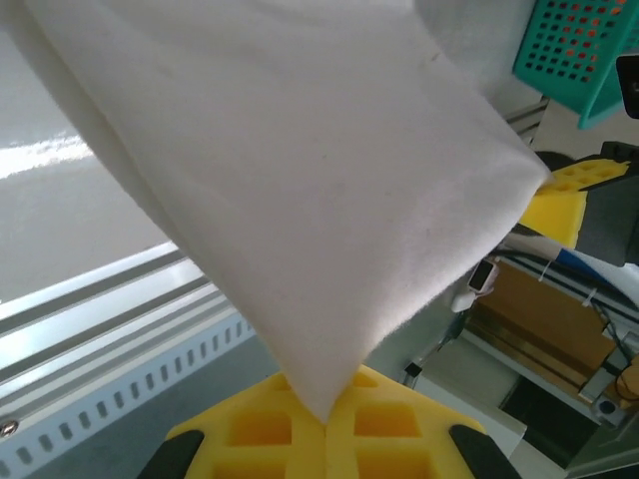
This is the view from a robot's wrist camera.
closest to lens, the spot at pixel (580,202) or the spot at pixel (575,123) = The spot at pixel (580,202).
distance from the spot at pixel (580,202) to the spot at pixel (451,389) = 77.9in.
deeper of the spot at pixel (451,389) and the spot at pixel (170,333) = The spot at pixel (451,389).
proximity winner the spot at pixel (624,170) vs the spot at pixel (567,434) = The spot at pixel (624,170).
